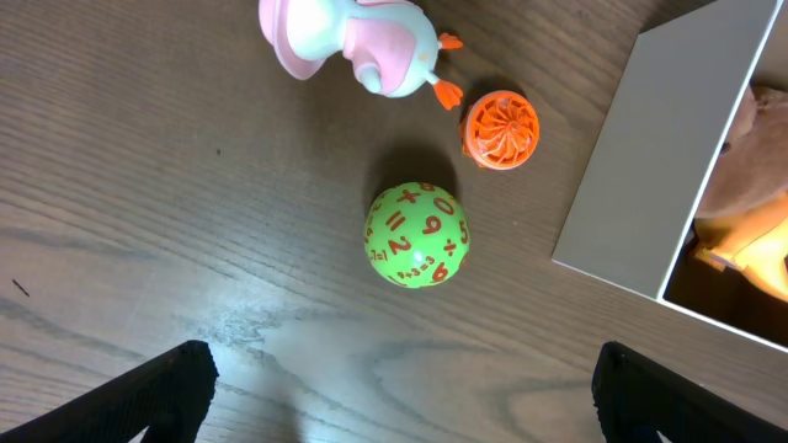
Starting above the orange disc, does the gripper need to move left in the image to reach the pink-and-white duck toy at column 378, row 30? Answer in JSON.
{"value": "yes"}
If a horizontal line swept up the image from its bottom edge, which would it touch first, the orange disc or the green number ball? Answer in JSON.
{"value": "the green number ball"}
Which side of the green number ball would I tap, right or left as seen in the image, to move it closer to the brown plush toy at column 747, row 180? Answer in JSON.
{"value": "left"}
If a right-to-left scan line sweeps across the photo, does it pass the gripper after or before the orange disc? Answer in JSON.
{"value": "after"}
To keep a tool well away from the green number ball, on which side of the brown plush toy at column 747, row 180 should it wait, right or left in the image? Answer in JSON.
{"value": "right"}
